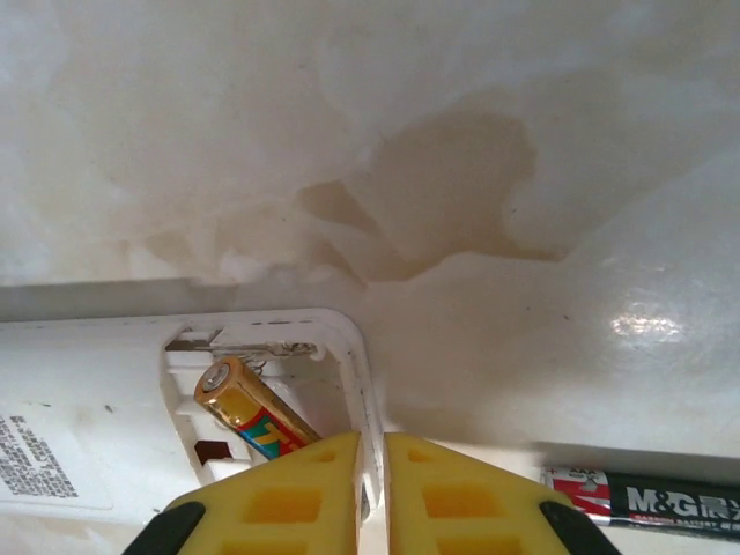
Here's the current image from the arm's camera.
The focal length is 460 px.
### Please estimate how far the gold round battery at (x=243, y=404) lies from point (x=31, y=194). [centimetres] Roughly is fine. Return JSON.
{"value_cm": 7}

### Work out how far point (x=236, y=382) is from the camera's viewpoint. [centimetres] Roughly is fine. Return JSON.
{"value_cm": 8}

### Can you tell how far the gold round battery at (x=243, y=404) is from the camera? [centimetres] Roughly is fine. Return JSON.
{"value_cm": 8}

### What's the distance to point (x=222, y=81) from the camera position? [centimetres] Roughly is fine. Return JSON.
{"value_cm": 8}

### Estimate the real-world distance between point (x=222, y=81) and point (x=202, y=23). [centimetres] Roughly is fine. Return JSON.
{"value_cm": 1}

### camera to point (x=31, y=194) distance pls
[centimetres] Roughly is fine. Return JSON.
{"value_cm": 9}

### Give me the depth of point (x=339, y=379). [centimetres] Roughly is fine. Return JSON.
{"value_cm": 9}

